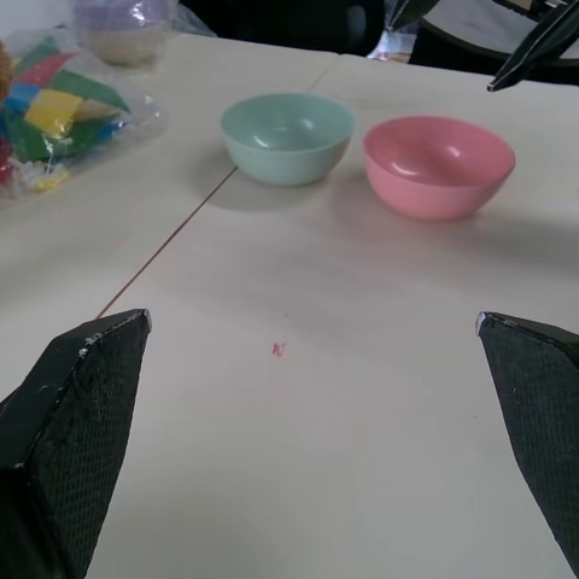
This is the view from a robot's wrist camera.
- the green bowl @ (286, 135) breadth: 10.8 cm
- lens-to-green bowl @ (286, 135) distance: 46.7 cm
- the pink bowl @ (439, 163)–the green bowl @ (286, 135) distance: 14.8 cm
